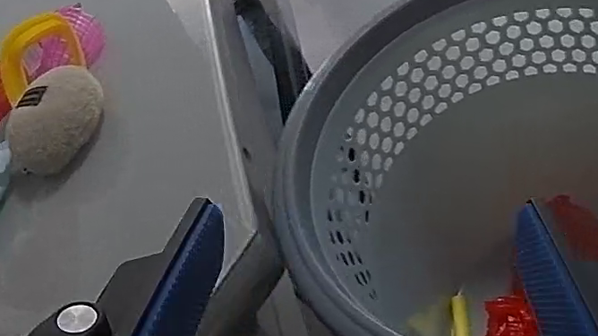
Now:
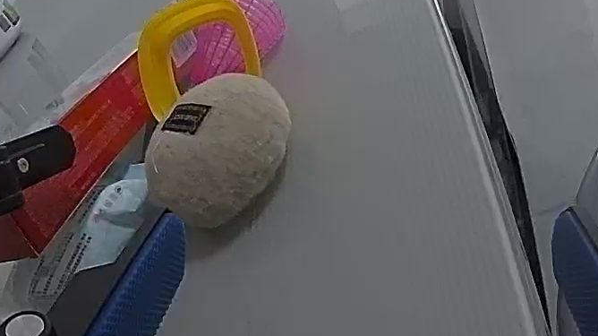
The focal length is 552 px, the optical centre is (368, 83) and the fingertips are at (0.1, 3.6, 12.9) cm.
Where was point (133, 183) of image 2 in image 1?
[1, 153]
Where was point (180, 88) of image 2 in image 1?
[29, 83]
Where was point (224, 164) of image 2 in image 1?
[56, 122]
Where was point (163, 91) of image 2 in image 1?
[18, 88]
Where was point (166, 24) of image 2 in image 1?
[18, 39]
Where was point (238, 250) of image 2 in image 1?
[69, 185]
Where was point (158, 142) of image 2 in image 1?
[13, 116]
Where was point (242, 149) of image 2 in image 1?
[68, 111]
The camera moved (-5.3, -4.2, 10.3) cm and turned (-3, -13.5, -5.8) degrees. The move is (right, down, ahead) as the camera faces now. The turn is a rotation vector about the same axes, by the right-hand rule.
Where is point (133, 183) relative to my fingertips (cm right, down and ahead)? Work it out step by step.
Same point in image 1: (1, 153)
Lens distortion: large, but it mostly cancels out here
Without the rotation = (1, 153) rotated by (3, 13.5, 5.8) degrees = (163, 91)
Parallax in y = 91 - 183 = -92 px
Pixels from centre = 91 - 83 = 8 px
Depth = (focal length × move down - pixels from centre × move ahead) / parallax = (552 × (-4.2) - 8 × 10.3) / (-92) = (-2318.4 - 82.4) / (-92) = -2400.8 / (-92) = 26.1 cm
Right of the camera ≈ -12.0 cm
Down from the camera ≈ 5.1 cm
From the fingertips = (right, down, depth) - fingertips = (-12.0, 5.1, 26.1) - (0.1, 3.6, 12.9) = (-12.1, 1.5, 13.2) cm
Between the fingers? no
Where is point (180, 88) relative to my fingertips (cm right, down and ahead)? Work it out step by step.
Same point in image 1: (29, 83)
Lens distortion: too large to triangulate
Estimated depth ≈ 31.7 cm
Right of the camera ≈ -11.3 cm
Down from the camera ≈ 0.3 cm
From the fingertips = (right, down, depth) - fingertips = (-11.3, 0.3, 31.7) - (0.1, 3.6, 12.9) = (-11.4, -3.3, 18.8) cm
Between the fingers? no
